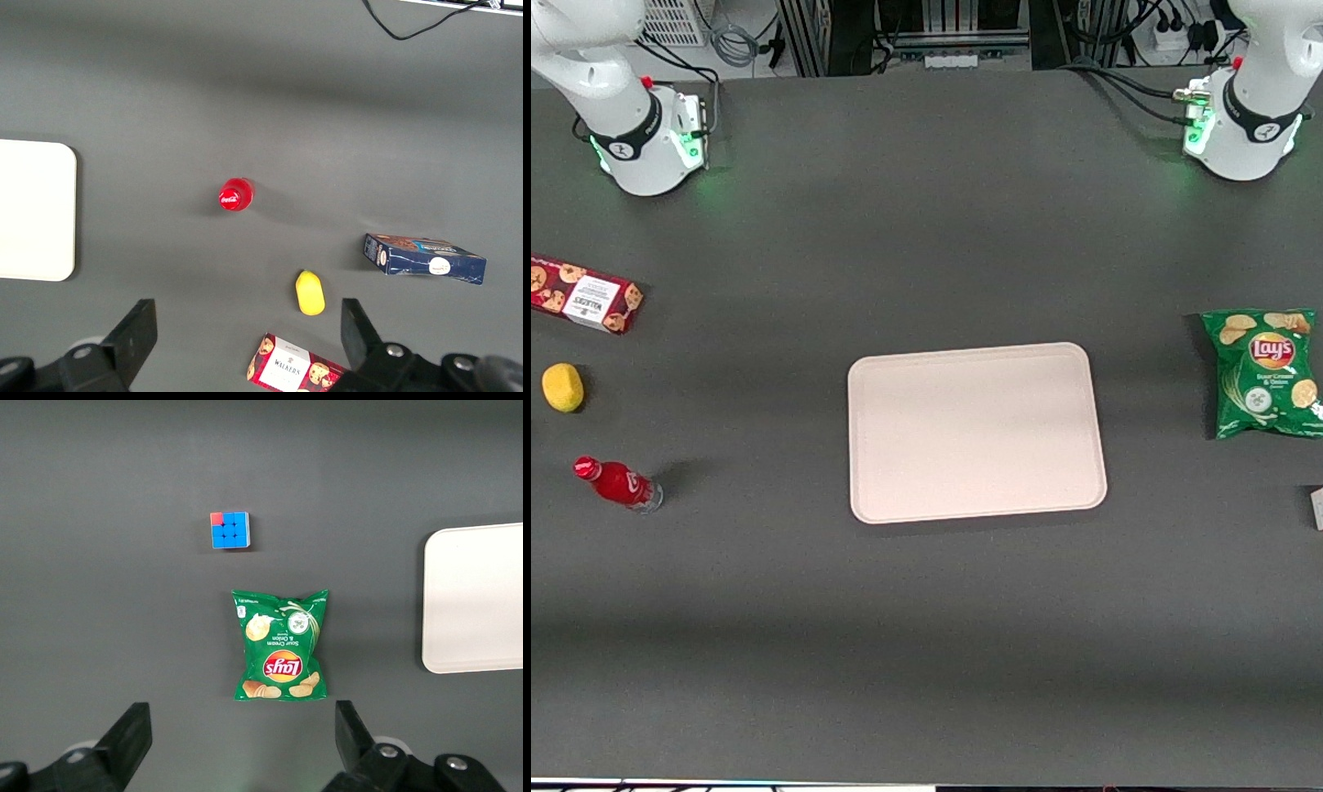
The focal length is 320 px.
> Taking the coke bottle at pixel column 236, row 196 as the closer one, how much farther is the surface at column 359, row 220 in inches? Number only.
6
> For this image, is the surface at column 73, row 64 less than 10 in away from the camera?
no
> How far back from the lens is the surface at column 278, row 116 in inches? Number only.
22
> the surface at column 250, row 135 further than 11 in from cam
yes
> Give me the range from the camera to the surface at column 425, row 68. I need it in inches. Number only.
22
